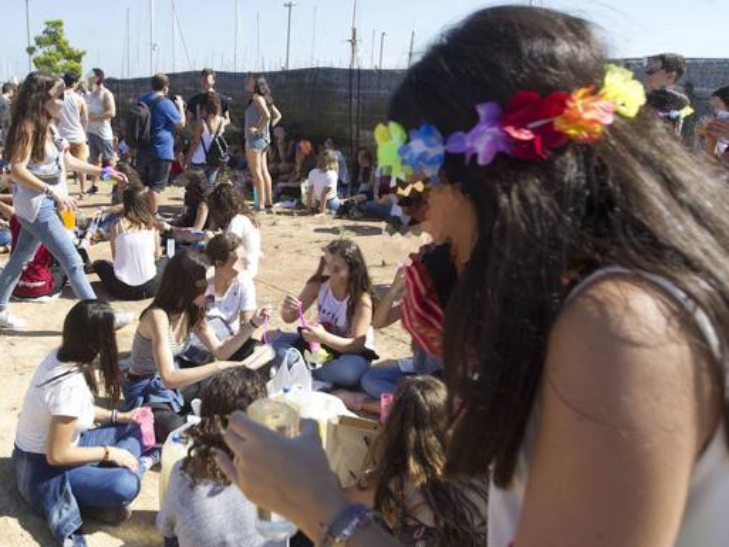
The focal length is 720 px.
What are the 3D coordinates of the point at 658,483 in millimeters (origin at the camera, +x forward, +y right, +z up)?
(788, 316, -227)

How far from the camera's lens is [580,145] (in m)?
0.93

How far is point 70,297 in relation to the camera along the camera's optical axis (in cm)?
625

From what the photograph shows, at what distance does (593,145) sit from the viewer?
3.05 feet

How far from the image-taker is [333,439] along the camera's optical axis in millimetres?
3032

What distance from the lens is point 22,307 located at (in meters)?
5.86

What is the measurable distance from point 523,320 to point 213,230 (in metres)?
5.88

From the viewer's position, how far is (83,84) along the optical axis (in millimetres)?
16915

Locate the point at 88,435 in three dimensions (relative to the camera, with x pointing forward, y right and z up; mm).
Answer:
(3484, -1359, -799)

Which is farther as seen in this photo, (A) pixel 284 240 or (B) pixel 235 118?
(B) pixel 235 118

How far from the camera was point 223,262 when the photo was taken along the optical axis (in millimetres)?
4672

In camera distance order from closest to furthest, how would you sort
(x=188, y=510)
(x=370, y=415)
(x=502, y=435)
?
(x=502, y=435) < (x=188, y=510) < (x=370, y=415)

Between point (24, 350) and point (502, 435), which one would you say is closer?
point (502, 435)

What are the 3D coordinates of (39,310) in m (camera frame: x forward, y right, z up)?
(5.85, -2.70, -0.31)

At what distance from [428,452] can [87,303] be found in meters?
1.70

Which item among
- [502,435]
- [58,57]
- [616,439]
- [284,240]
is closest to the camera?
[616,439]

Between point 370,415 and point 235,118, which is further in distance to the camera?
point 235,118

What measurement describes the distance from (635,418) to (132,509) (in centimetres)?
310

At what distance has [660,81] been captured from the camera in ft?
19.1

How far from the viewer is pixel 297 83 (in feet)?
44.9

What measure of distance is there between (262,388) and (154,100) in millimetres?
6896

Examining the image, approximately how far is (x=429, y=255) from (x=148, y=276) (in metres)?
5.19

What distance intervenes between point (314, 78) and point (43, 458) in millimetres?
11096
